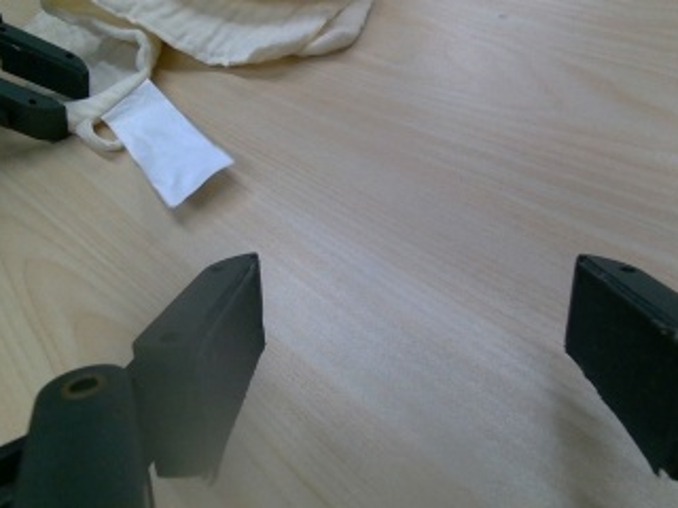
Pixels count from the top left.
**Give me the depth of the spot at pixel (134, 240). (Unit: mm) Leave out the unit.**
179

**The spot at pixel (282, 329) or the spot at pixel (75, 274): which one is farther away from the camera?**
spot at pixel (75, 274)

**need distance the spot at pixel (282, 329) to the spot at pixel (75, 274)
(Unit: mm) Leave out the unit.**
89

